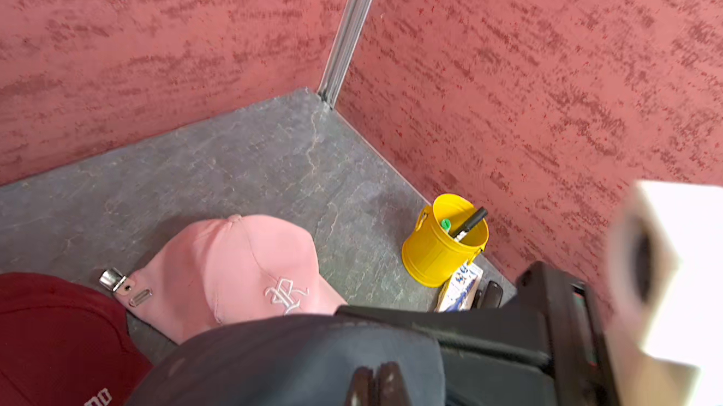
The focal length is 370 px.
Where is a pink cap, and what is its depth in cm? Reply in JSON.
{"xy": [236, 269], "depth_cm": 42.4}
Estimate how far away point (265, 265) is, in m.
0.458
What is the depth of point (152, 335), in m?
0.408
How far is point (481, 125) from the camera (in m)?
0.669
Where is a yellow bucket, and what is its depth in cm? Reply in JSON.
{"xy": [432, 255], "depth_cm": 56.0}
